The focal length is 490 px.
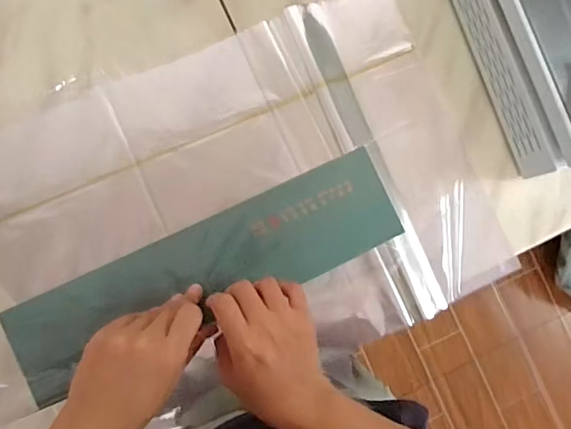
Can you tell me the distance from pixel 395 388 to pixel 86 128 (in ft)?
3.674

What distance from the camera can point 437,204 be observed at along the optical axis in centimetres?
71.7

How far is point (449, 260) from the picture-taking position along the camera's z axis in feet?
2.299

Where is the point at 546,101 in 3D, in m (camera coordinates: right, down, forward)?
(0.325, -0.141, 0.608)

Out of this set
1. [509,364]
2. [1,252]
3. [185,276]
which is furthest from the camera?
[509,364]

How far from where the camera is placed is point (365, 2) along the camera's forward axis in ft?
2.346

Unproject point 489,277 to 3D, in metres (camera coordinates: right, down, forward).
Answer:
(0.294, 0.091, 0.707)

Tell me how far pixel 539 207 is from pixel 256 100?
0.443 meters

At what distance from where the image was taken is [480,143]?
721mm

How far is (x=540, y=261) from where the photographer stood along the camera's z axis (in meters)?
1.462

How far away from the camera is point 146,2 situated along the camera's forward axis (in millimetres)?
710

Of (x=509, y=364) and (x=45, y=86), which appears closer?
(x=45, y=86)

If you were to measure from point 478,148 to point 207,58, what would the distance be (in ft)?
1.362

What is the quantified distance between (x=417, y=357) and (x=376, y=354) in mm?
118

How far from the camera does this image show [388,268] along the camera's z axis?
0.688 meters

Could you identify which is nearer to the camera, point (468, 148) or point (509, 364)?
point (468, 148)

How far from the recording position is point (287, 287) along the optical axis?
0.414 m

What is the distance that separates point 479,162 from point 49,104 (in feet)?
2.005

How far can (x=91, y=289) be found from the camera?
17.66 inches

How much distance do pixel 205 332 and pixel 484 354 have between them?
1.244 metres

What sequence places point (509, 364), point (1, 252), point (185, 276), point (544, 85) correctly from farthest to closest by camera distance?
point (509, 364) > point (1, 252) > point (544, 85) > point (185, 276)

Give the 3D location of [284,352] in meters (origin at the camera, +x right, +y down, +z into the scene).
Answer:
(-0.001, 0.105, 0.379)
